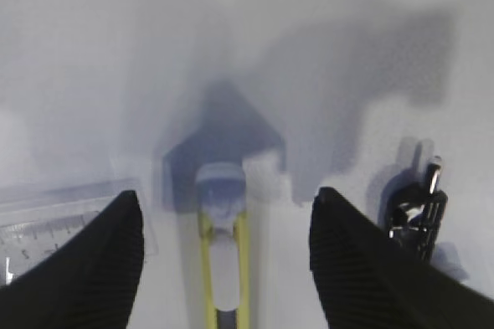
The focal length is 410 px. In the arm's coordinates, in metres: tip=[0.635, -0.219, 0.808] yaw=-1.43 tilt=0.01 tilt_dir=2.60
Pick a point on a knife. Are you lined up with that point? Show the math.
Knife: pixel (224, 265)
Going straight down, the gripper lands at: (223, 201)
Offset right in the image ≈ 0.000 m
Offset up in the image ≈ -0.021 m
Image right, in the arm's axes = (cos(yaw), sin(yaw)) = (cos(-1.43), sin(-1.43)) = (0.140, -0.990)
Image up, in the arm's axes = (-sin(yaw), cos(yaw)) = (0.990, 0.140)
Move = offset right × image right + offset up × image up = 0.000 × (0.140, -0.990) + (-0.021) × (0.990, 0.140) = (-0.021, -0.003) m
Goal = tip + move = (0.635, -0.219) + (-0.021, -0.003) = (0.614, -0.222) m
Distance to move = √((-0.021)² + (-0.003)²) = 0.021 m
Lined up (within 0.02 m)? 0.021 ≥ 0.02, so no
